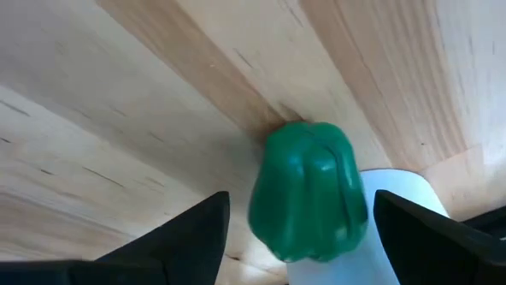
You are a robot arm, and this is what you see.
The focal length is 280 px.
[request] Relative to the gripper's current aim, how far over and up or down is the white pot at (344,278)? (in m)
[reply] 0.02 meters to the right and 0.04 meters down.
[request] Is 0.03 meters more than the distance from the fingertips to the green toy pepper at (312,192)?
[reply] Yep.
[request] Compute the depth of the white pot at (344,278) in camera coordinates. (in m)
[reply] 0.12 meters.
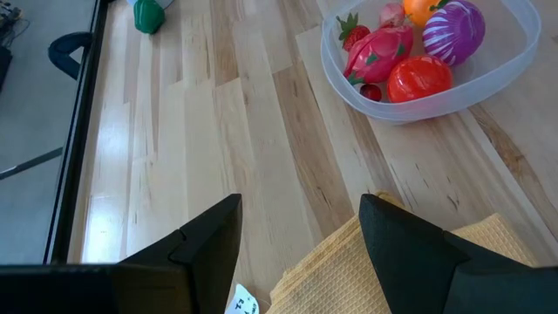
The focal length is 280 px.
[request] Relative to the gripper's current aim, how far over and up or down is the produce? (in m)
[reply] 0.09 meters to the right and 0.06 meters up.
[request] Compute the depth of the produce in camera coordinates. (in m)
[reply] 0.27 meters.
